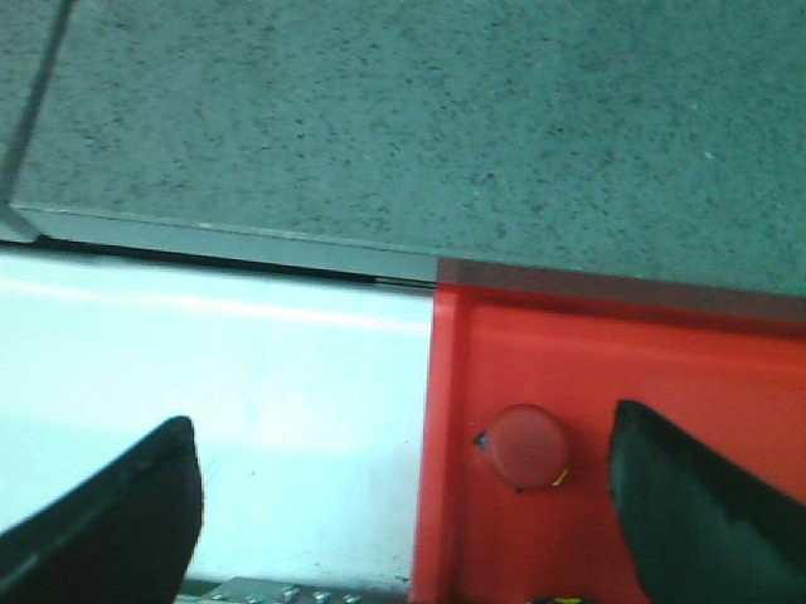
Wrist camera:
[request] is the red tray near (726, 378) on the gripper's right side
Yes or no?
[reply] yes
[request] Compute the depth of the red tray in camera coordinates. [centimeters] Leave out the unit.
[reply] 36.5
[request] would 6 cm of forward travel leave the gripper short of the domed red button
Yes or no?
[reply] yes
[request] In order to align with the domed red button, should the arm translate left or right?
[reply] right
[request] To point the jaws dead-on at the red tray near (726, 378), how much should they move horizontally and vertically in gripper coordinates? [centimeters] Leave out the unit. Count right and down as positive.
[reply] [18.6, 10.7]
